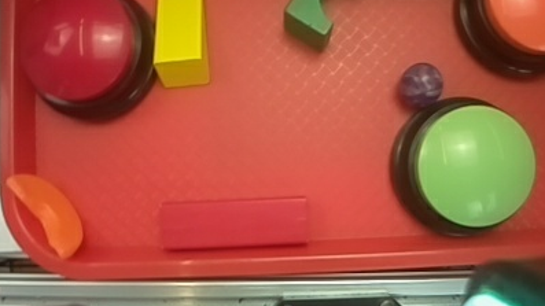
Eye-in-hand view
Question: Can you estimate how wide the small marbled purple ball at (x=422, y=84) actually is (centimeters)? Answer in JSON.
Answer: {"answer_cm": 2.6}

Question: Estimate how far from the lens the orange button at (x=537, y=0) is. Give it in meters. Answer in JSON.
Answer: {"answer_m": 0.262}

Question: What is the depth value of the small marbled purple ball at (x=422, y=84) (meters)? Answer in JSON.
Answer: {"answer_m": 0.271}

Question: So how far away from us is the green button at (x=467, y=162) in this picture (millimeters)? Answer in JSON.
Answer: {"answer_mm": 258}

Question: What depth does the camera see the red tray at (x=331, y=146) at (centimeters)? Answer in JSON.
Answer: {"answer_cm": 29.4}

